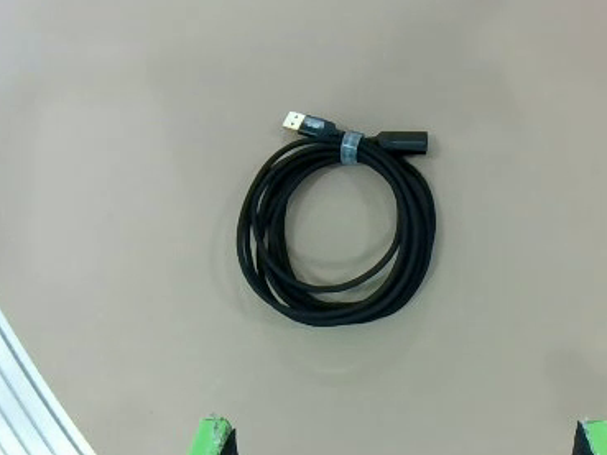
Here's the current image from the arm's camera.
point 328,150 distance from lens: 38.3 centimetres.
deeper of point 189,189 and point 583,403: Point 189,189.
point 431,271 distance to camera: 37.1 centimetres.
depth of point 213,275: 40.2 centimetres.
